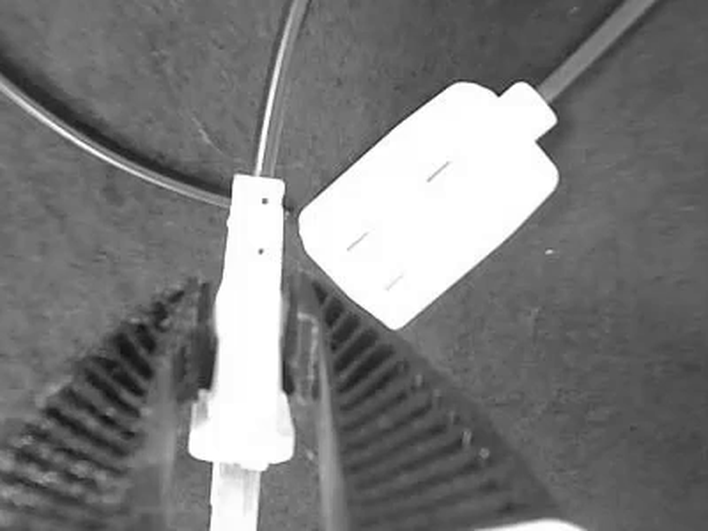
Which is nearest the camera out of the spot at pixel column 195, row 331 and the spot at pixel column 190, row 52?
the spot at pixel column 195, row 331

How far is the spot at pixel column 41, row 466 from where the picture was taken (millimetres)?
88 mm

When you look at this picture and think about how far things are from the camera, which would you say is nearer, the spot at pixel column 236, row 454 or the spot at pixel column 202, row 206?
the spot at pixel column 236, row 454

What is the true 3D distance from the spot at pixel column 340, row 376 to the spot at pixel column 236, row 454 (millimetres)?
22 mm

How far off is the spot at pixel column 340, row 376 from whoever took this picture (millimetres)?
109 mm

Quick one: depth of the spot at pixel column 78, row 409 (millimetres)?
97 mm

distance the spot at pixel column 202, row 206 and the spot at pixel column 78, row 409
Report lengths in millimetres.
94 mm

